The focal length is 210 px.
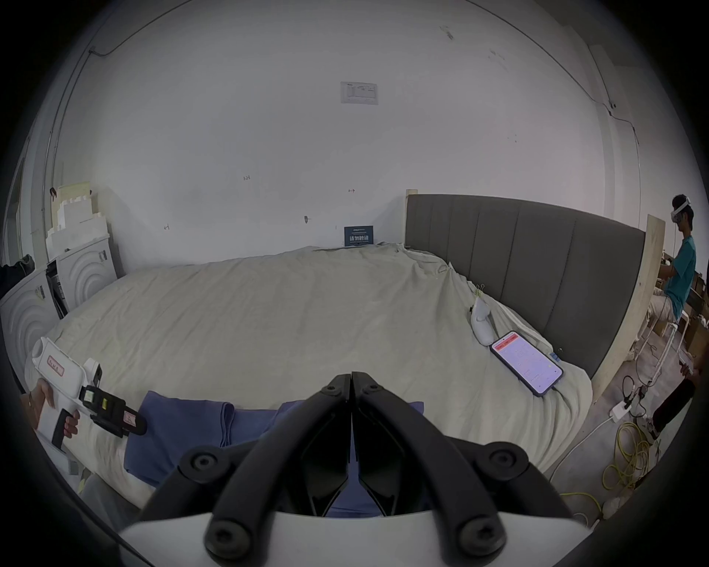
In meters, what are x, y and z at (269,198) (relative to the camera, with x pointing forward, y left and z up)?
(1.082, 0.495, 0.491)

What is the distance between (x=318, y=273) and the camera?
776mm

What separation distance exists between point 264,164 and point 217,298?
2.744 ft

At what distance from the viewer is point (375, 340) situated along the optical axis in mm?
429

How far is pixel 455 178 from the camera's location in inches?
47.29

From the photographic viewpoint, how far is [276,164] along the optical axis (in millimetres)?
1013

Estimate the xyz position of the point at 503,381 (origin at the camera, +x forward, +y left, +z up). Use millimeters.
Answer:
(289, -266, -175)

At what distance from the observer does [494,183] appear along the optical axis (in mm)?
1248

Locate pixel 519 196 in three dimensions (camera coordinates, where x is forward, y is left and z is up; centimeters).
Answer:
(132.0, -138.9, 74.5)

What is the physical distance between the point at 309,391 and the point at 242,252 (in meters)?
1.113

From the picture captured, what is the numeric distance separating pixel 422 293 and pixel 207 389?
572 mm

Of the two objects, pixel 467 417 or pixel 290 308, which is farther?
pixel 290 308

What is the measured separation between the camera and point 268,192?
106.7 cm

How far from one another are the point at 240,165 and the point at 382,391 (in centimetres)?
133.2

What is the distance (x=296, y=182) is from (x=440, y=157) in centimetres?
92.6

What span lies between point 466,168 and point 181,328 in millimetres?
1719

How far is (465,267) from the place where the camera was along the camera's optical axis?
2.099 feet

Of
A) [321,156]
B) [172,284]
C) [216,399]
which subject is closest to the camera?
[216,399]

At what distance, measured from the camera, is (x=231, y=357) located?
0.374m

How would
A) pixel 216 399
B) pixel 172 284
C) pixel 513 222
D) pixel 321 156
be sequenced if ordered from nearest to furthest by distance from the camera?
pixel 216 399 → pixel 513 222 → pixel 172 284 → pixel 321 156

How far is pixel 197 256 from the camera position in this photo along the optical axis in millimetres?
1108

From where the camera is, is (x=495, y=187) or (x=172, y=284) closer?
(x=172, y=284)

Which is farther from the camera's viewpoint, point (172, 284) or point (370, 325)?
point (172, 284)
